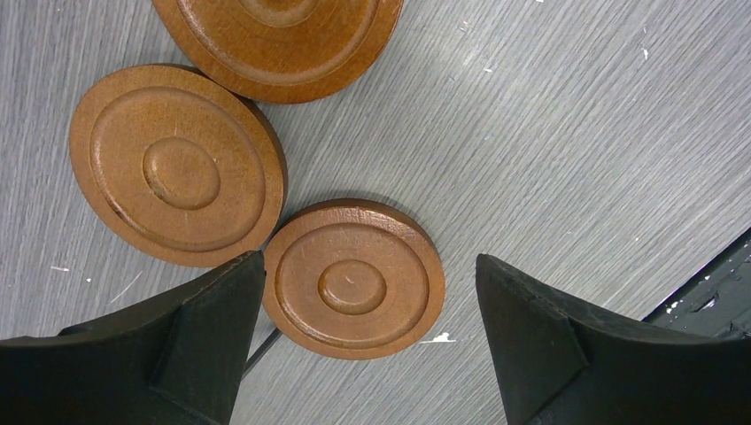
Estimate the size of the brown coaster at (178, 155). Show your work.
Actual size ≈ 10.9 cm
Edge pixels: (77, 108), (275, 223)
Size in the image = √((275 - 77)² + (223 - 108)²) = 229 px
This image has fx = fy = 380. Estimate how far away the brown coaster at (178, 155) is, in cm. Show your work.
Distance = focal length × actual size / size in the image = 380 × 10.9 / 229 = 18.1 cm
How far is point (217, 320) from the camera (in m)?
0.106
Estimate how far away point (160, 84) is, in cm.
17.6
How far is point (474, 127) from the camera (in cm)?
19.1
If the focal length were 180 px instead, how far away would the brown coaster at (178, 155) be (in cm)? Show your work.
Distance = focal length × actual size / size in the image = 180 × 10.9 / 229 = 8.6 cm
